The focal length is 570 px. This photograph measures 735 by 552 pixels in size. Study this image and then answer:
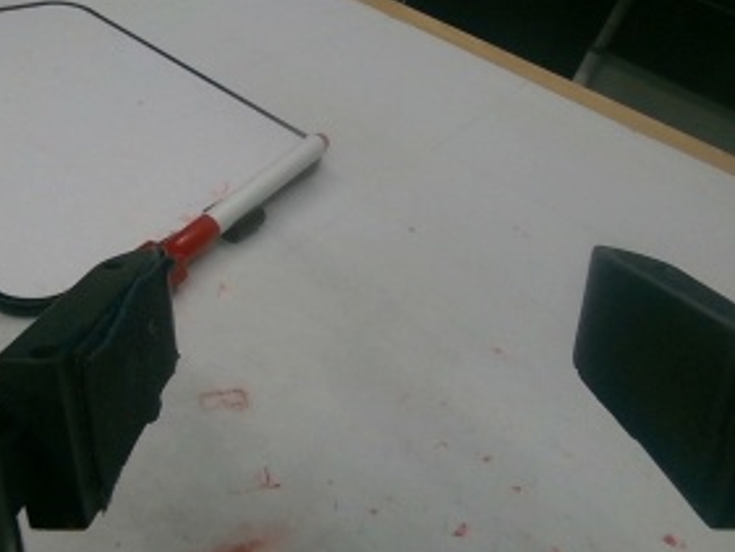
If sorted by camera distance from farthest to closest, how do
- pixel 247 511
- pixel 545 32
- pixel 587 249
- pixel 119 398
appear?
pixel 545 32, pixel 587 249, pixel 247 511, pixel 119 398

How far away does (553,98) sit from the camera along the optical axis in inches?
15.87

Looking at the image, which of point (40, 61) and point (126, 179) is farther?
point (40, 61)

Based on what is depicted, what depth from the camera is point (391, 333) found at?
0.205 m

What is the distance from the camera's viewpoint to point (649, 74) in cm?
143.3

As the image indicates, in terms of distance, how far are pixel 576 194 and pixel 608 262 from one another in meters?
0.235

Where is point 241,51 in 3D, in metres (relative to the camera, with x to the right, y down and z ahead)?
(-0.076, -0.136, 0.336)

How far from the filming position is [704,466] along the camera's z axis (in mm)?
76

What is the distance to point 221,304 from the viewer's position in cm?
19.3

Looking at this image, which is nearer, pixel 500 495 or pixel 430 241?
pixel 500 495

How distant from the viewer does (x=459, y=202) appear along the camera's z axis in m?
0.278

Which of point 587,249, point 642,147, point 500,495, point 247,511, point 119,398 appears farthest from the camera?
point 642,147

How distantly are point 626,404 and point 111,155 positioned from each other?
21.6 cm

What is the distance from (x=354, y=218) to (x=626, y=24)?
1.451 m

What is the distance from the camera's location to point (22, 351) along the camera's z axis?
0.064 meters

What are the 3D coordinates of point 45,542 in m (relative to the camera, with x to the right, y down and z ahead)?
(-0.075, 0.062, 0.128)

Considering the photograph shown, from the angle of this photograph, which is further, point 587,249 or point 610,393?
point 587,249

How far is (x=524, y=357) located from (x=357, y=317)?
0.211 feet

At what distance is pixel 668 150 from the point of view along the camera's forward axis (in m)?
0.389

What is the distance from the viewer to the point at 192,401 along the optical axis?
0.164m

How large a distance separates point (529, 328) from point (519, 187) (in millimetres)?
104

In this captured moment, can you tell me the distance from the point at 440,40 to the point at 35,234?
34.0 cm

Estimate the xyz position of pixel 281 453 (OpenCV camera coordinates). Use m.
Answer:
(-0.025, 0.050, 0.160)
